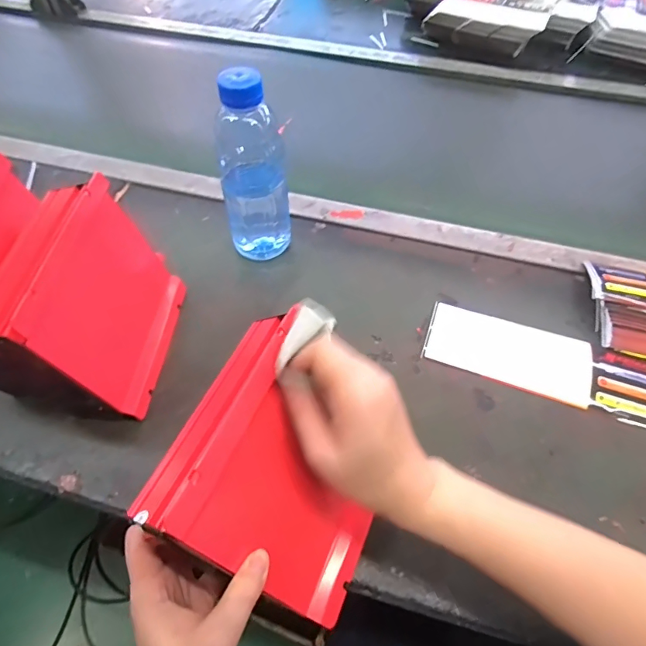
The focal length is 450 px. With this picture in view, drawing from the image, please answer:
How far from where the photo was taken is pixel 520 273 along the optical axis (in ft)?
1.78

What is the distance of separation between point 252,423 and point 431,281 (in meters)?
0.33

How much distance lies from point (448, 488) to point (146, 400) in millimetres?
303

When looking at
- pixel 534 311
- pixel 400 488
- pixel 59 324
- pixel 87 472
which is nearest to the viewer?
pixel 400 488

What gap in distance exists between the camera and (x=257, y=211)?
0.49 metres

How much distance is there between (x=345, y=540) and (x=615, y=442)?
11.09 inches

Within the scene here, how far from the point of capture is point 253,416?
29.2 centimetres

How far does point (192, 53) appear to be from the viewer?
32.79 inches

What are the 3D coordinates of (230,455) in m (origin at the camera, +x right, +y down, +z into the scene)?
(-0.057, 0.082, 0.277)

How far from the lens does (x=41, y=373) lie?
0.36 metres

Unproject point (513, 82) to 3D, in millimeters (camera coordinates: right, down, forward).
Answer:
(337, -425, 789)

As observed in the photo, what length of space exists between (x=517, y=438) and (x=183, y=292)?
392 millimetres

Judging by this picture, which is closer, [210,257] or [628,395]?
[628,395]

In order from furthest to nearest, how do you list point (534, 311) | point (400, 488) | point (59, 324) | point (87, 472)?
1. point (534, 311)
2. point (87, 472)
3. point (59, 324)
4. point (400, 488)

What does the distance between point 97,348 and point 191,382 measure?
0.11 metres

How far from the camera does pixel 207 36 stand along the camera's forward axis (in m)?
0.86

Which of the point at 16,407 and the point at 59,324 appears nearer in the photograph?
the point at 59,324

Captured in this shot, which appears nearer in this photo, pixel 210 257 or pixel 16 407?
pixel 16 407

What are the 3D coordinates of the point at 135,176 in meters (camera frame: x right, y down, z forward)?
(-0.264, -0.207, 0.631)

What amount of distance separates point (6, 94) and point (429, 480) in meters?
1.01

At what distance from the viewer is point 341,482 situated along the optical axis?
285 millimetres

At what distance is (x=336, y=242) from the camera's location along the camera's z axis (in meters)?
0.57

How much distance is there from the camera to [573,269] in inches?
21.40
